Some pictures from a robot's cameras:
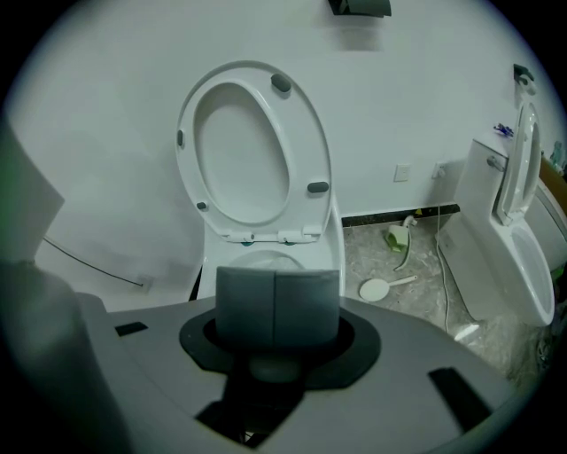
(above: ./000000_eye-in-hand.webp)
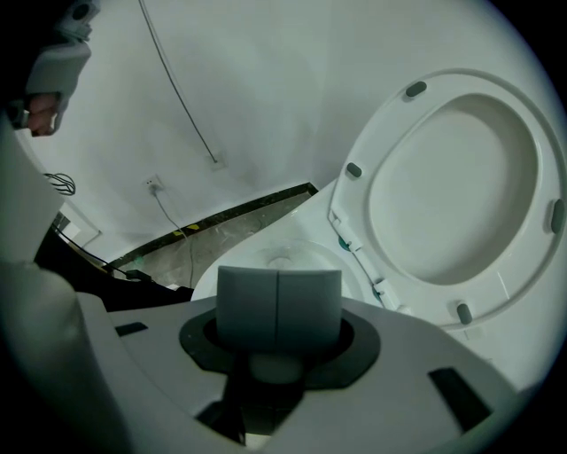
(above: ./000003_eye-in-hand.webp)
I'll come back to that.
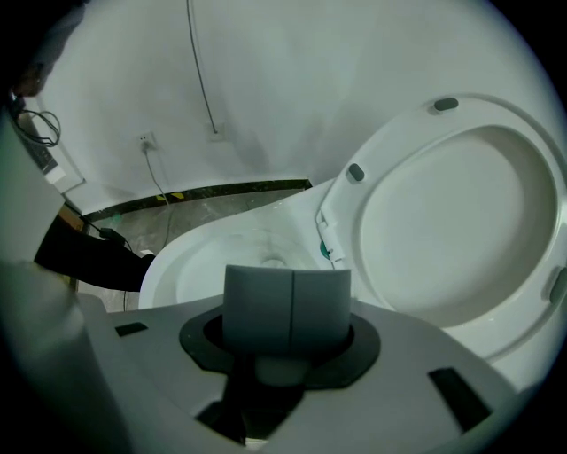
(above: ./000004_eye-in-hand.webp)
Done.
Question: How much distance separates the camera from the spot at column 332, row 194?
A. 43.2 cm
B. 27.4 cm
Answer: B.

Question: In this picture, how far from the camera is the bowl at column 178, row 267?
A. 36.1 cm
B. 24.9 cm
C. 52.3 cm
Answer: B.

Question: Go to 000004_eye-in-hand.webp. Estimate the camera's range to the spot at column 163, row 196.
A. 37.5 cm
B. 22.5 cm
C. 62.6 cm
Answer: C.

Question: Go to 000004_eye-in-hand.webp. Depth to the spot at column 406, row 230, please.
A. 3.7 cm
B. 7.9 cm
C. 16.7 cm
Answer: C.

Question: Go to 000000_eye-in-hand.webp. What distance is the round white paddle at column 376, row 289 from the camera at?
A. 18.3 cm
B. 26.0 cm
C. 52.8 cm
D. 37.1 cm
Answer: C.

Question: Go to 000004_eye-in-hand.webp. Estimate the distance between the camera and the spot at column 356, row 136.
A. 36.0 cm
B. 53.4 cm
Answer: B.

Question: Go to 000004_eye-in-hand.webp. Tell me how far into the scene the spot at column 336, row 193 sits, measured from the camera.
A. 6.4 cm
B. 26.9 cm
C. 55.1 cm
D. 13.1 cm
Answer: B.

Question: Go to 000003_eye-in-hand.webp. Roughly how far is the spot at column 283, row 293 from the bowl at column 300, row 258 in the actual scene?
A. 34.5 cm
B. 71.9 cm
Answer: A.

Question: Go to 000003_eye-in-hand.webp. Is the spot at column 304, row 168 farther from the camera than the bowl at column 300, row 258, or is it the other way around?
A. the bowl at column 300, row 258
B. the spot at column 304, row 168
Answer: B.

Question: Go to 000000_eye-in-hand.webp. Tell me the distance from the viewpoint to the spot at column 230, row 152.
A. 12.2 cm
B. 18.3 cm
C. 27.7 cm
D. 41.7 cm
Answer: C.

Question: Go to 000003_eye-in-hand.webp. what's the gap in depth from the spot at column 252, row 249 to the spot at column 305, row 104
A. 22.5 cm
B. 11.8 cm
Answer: A.

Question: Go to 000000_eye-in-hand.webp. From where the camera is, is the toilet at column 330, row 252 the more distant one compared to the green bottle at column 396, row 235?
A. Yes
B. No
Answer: B.

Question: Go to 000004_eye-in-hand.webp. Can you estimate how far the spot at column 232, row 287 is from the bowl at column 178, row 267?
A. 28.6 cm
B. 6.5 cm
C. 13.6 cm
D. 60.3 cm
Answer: A.

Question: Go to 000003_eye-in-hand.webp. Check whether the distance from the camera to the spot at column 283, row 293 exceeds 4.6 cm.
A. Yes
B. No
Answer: A.

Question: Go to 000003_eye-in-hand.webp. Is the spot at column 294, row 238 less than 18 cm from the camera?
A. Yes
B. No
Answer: B.

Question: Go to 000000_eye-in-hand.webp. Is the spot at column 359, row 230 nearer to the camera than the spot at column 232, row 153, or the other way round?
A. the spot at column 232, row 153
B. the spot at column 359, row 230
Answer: A.

